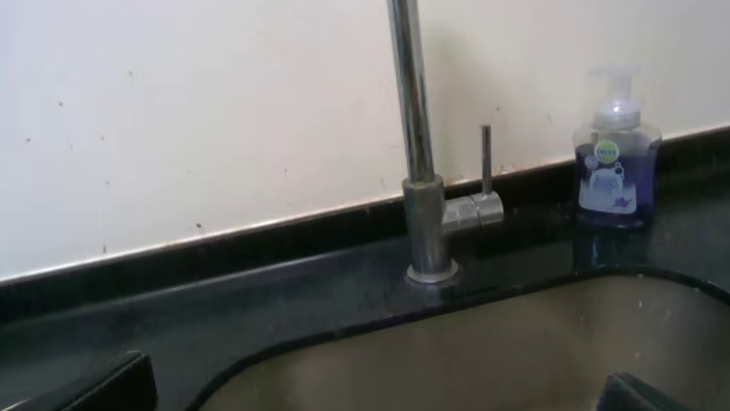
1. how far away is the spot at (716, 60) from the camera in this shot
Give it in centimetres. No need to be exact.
56
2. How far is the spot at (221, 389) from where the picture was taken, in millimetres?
354
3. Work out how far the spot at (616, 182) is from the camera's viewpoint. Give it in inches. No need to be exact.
19
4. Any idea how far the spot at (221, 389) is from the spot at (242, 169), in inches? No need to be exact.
9
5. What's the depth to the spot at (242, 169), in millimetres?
489
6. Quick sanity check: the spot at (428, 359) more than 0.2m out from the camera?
Yes.
